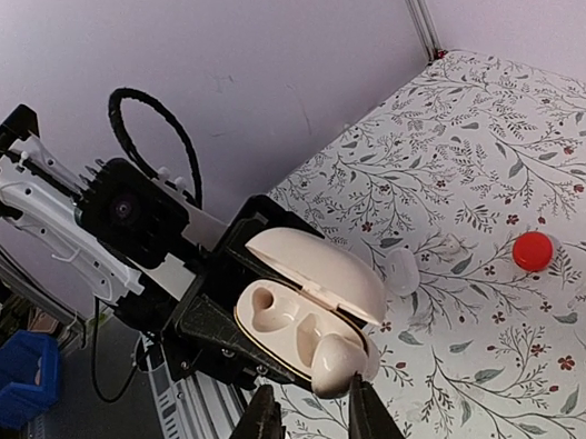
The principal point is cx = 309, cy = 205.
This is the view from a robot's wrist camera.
What is the 3D position of the red disc relative to the camera, given as x, y, z in metres with axes x right, y down, z forward?
=> 0.255, 0.053, 0.376
How far and in which direction is the earbud from the gripper's fingertips? Give it as x, y, z in metres using camera axes x right, y down, z forward.
=> 0.008, -0.009, 0.008
